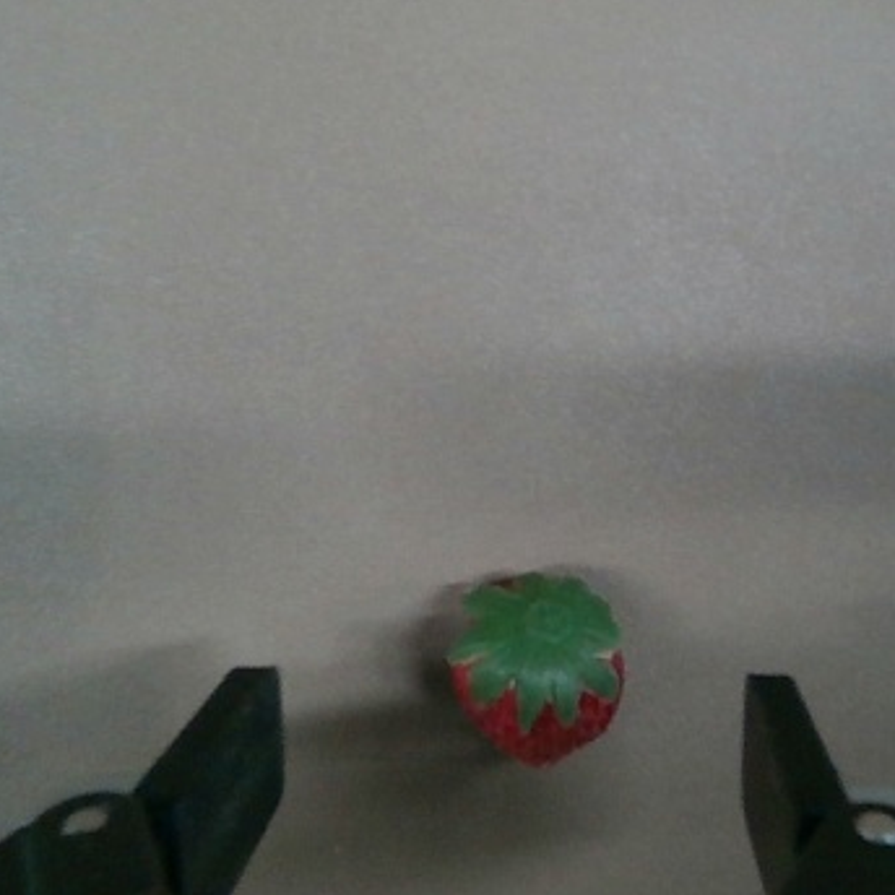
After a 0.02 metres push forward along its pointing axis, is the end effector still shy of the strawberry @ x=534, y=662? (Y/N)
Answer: N
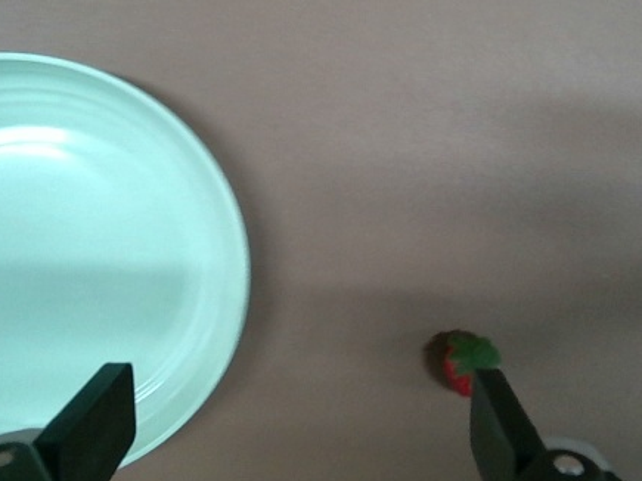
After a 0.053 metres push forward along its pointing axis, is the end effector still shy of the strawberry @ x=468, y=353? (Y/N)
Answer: Y
